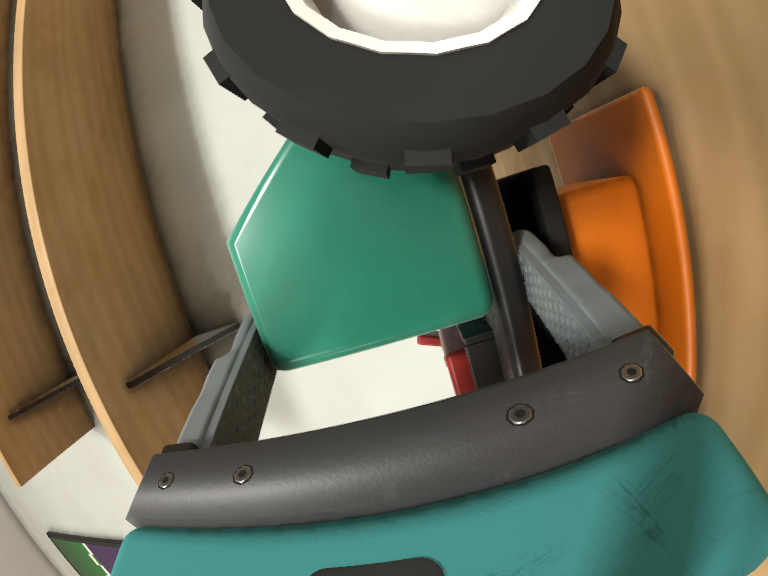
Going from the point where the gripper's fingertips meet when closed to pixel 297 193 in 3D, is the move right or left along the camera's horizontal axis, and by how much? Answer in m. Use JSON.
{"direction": "left", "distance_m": 0.031}

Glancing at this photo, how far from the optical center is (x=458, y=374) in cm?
17.4

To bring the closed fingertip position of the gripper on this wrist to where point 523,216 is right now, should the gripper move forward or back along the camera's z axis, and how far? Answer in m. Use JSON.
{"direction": "forward", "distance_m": 0.022}

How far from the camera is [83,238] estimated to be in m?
0.325

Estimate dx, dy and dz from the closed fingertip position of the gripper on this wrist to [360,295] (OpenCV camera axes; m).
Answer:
(-0.010, 0.001, -0.023)

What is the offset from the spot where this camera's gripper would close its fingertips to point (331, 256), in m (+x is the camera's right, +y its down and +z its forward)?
(-0.019, -0.013, -0.025)

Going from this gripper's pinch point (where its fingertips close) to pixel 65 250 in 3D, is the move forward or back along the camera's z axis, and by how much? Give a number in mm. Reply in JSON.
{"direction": "forward", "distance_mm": 141}

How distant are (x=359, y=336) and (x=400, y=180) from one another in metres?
0.055

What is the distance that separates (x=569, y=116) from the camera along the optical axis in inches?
8.75

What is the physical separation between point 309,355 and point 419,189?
7.0 centimetres

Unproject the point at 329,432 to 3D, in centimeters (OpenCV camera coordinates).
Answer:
(-1.0, 2.6, 6.6)

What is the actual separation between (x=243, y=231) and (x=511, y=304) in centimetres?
9.8

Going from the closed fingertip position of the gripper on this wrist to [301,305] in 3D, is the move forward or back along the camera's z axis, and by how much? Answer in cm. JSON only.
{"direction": "back", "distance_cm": 2.1}

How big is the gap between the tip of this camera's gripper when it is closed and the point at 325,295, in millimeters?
31

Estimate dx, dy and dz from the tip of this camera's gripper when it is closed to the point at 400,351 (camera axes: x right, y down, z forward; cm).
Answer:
(2.1, 8.3, 35.5)

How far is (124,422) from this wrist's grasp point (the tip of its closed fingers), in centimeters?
34.4

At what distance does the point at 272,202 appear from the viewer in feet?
0.410

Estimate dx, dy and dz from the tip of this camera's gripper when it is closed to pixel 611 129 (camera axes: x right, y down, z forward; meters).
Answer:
(0.119, -0.086, 0.013)

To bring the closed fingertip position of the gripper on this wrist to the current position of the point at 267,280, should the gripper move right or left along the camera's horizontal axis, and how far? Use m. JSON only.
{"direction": "left", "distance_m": 0.043}

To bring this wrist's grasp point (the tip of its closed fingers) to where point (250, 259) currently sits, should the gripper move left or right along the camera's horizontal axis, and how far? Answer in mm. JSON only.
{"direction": "left", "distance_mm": 49}
